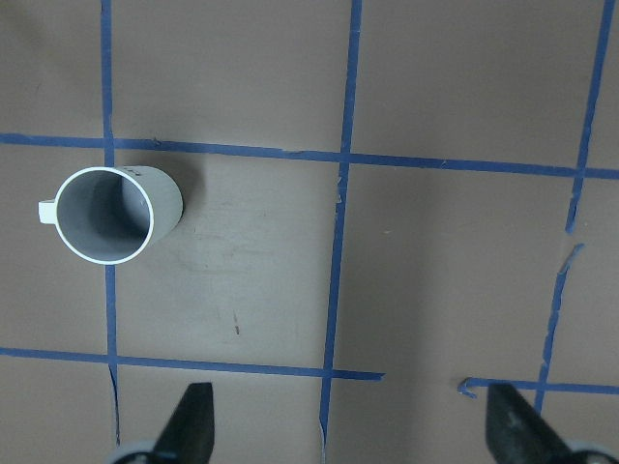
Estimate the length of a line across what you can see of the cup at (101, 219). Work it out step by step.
Real size ≈ 10.7 cm
Opposite edges: (69, 248), (158, 170)
Size in pixels = √((158 − 69)² + (248 − 170)²) = 118 px
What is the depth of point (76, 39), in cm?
43.8
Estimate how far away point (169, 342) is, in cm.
49.8
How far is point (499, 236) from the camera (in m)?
0.471
